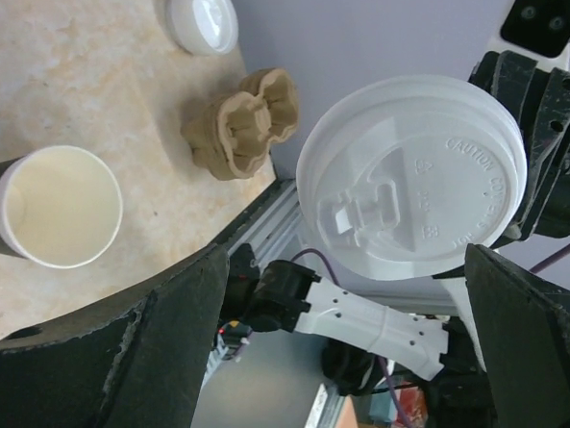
**Please tell me the depth of the cup located at <30, 207> as seen from the camera. In centimeters, please. Leave out the unit.**
37

**Please tell me the depth of the white sip lid located at <412, 163> as seen from the camera. In centimeters, please. Leave out the unit.**
15

**The white sip lid located at <412, 163> — how wide is it in reality? In centimeters, please. Leave out the unit.**
9

